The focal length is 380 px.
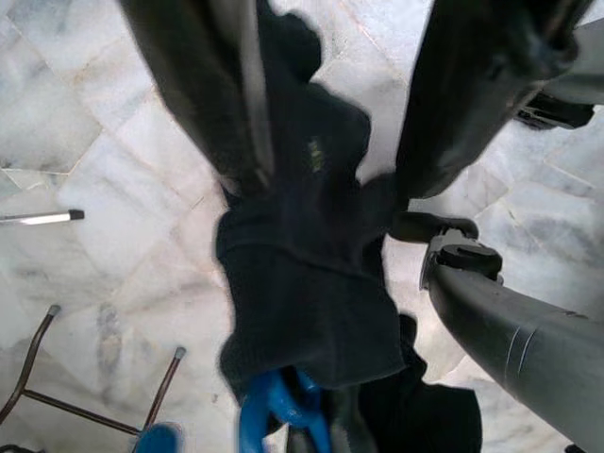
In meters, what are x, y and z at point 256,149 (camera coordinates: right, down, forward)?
(-0.009, -0.017, 0.074)

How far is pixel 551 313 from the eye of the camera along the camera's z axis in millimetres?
251

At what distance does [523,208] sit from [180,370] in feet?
3.103

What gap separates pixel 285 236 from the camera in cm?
10.7

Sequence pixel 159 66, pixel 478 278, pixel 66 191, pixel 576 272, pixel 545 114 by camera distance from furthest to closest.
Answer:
pixel 66 191 > pixel 576 272 > pixel 545 114 > pixel 478 278 > pixel 159 66

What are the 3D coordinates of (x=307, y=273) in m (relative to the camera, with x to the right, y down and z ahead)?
(0.001, 0.012, 0.117)

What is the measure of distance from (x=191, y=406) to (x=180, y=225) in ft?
1.797

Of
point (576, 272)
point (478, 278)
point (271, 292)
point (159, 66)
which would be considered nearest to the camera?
point (159, 66)

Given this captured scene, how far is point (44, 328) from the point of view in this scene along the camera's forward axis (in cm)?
100.3

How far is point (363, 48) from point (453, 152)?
756 mm

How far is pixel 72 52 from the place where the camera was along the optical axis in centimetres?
83.6

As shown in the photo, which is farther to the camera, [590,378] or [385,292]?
[590,378]

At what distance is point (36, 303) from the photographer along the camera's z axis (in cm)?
105.1

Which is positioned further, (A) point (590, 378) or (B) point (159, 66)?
(A) point (590, 378)

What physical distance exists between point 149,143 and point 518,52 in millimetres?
909

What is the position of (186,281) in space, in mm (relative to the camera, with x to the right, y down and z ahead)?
(-295, 120, 960)

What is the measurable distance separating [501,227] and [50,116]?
1050 mm

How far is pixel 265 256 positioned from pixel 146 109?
86.7cm

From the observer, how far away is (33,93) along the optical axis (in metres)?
0.876

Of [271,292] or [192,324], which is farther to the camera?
[192,324]

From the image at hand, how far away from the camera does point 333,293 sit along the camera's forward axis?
0.116 metres

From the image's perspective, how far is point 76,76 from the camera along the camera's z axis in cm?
84.9

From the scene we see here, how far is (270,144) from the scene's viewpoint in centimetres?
7.9
